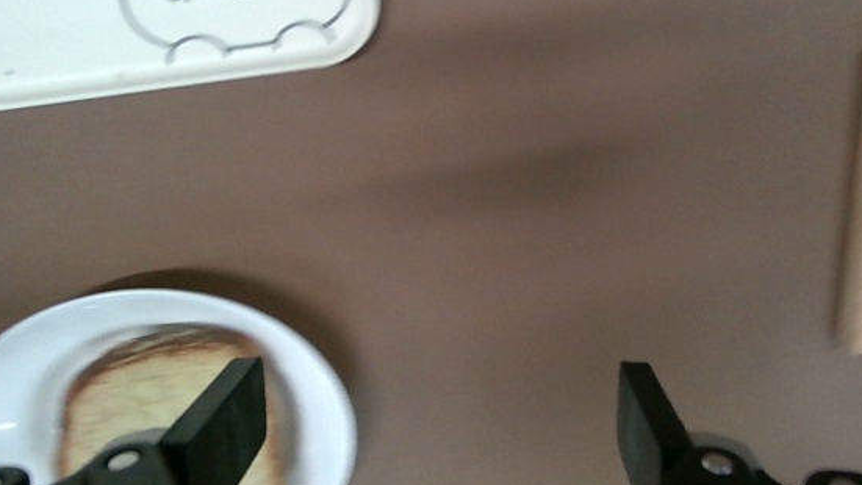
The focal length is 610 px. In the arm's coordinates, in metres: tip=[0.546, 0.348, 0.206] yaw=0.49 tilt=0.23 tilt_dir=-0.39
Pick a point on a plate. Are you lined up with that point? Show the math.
Plate: at (47, 349)
Going straight down, the gripper lands at: (412, 155)
Error right in the image ≈ -0.211 m
Error up in the image ≈ -0.097 m
Image right, in the arm's axes = (cos(yaw), sin(yaw)) = (cos(0.49), sin(0.49)) = (0.882, 0.471)
Image up, in the arm's axes = (-sin(yaw), cos(yaw)) = (-0.471, 0.882)
Move = error right × image right + error up × image up = -0.211 × (0.882, 0.471) + (-0.097) × (-0.471, 0.882) = (-0.140, -0.185) m
New position = tip + move = (0.546, 0.348) + (-0.140, -0.185) = (0.406, 0.163) m
Distance to move = √((-0.140)² + (-0.185)²) = 0.232 m
Lined up (within 0.02 m)? 0.232 ≥ 0.02, so no
